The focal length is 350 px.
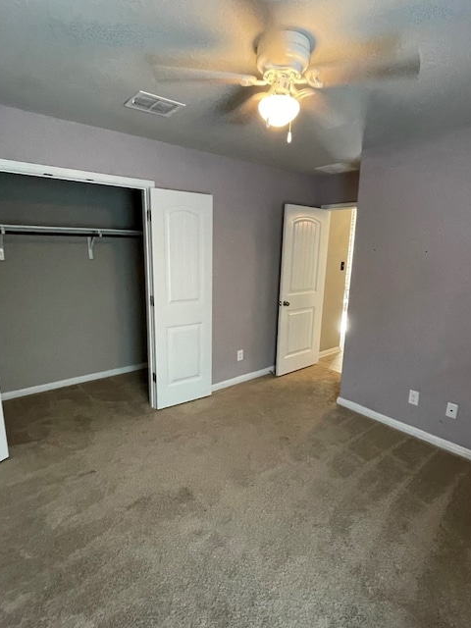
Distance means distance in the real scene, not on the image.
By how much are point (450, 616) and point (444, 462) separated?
1233mm

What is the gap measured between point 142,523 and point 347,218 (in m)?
4.12

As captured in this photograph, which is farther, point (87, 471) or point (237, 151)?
point (237, 151)

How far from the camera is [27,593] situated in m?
1.61

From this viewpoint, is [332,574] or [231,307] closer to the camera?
[332,574]

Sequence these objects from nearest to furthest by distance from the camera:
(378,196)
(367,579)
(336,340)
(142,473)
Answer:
(367,579) → (142,473) → (378,196) → (336,340)

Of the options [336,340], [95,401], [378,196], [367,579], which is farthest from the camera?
[336,340]

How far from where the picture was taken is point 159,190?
2.93 m

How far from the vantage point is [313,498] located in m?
2.21

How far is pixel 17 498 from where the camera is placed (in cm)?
218

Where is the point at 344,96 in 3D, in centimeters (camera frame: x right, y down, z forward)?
(60, -119, 191)

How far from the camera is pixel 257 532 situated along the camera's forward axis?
1.96 meters

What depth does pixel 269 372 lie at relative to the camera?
4304mm

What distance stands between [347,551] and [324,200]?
142 inches

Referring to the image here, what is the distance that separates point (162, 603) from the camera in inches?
61.8

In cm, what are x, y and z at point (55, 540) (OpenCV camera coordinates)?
(-97, 122, 189)

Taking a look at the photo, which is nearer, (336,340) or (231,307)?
(231,307)

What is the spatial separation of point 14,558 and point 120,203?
3325 mm

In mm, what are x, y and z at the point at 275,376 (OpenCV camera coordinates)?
(484, 756, 4201)

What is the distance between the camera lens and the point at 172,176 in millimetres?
3081

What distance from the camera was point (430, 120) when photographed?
229 cm

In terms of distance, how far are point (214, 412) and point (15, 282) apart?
232cm

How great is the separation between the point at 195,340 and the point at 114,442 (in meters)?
1.16
